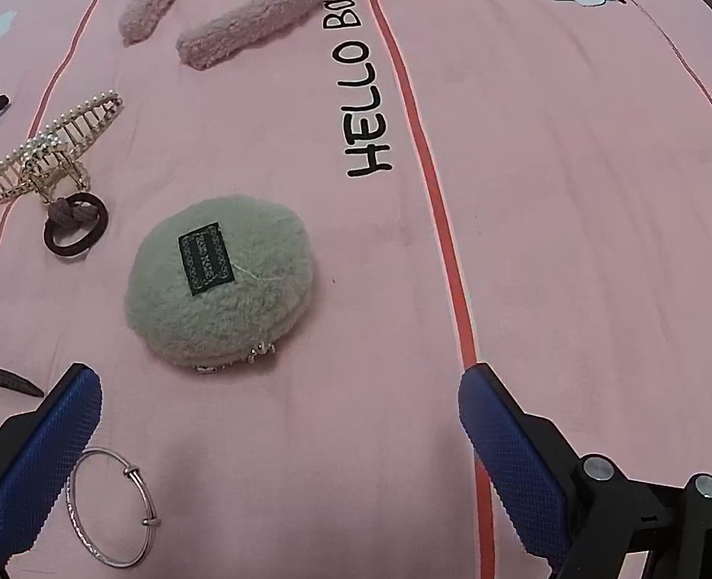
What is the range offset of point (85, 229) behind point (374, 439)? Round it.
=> 4 centimeters.
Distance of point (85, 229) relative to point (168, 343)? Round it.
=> 10 centimeters.
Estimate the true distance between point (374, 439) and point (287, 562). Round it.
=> 6 centimeters.
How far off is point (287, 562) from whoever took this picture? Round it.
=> 15 centimeters.
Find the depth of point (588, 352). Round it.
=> 18 centimeters.
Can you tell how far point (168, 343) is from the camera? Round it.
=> 15 centimeters.
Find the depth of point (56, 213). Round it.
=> 20 centimeters.
